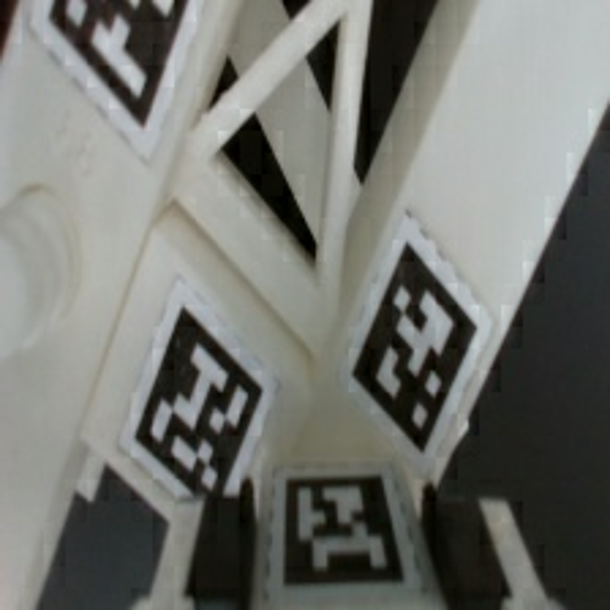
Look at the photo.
I'm curious how wide the black-and-white tag at (202,404) is.
0.031 metres

camera to the black-and-white tag at (202,404) distance pls
0.111 metres

